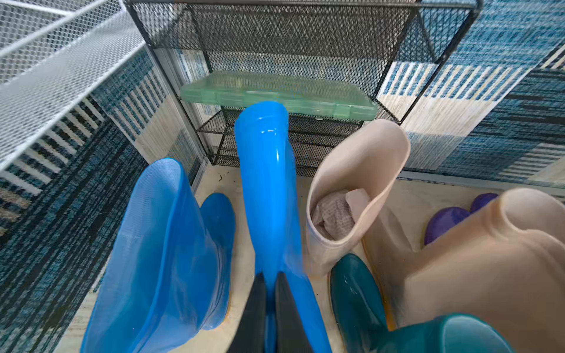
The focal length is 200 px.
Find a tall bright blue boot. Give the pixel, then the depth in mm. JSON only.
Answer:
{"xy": [268, 183], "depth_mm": 95}

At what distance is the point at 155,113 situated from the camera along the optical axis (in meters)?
0.404

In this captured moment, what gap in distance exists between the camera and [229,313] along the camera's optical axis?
0.363m

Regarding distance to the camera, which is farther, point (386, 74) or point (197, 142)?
point (197, 142)

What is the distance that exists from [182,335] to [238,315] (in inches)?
7.65

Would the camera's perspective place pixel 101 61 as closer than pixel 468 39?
Yes

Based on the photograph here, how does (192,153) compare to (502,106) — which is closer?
(502,106)

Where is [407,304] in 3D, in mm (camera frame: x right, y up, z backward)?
(195, -182, -287)

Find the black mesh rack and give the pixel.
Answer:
[275,37]

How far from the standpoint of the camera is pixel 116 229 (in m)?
0.339

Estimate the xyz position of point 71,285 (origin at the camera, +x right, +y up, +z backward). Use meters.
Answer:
(-0.284, -0.151, -0.277)

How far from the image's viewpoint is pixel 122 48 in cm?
21.8

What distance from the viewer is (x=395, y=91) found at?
383 mm

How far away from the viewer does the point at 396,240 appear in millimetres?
365

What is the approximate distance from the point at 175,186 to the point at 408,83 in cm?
42.5

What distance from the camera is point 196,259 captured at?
217 mm

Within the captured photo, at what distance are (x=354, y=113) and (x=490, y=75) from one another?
11.81 inches

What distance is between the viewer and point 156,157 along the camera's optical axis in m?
0.418

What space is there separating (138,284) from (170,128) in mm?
359
